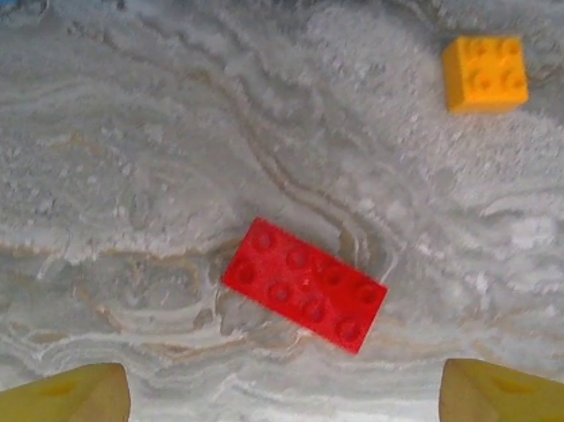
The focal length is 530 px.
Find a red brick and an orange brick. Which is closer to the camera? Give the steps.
Red brick: pixel (305, 285), depth ≈ 21.8 cm
Orange brick: pixel (485, 70), depth ≈ 24.3 cm
Depths: 21.8 < 24.3
Closer: red brick
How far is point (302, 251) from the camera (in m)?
0.22
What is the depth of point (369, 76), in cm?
25.7
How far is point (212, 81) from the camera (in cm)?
24.8
